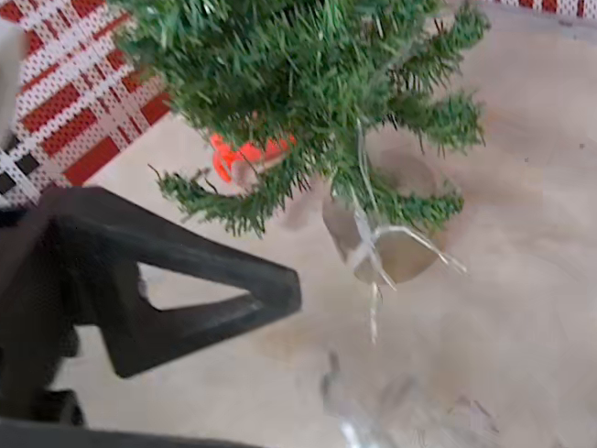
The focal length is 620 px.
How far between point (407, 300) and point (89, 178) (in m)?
0.485

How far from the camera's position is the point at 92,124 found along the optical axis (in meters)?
0.784

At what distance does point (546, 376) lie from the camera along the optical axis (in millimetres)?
400

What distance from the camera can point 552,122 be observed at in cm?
53.7

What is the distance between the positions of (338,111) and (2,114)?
0.212 meters

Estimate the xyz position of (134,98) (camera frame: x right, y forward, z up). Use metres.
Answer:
(-0.201, 0.810, 0.151)

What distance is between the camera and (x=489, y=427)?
395 mm

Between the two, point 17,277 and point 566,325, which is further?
point 566,325

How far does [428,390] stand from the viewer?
0.427m

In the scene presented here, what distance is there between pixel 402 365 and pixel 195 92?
23.2 centimetres

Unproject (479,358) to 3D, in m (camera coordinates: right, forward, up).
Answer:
(0.130, 0.427, -0.088)

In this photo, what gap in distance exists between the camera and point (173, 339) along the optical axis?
240 mm

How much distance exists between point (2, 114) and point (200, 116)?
21.3 centimetres

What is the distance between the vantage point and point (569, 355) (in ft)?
1.322

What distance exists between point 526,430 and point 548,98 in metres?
0.307

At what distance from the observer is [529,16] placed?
666 millimetres

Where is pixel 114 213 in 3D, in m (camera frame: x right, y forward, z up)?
(-0.059, 0.217, 0.004)

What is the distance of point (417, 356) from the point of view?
0.446 metres

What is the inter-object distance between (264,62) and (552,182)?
27.8 centimetres
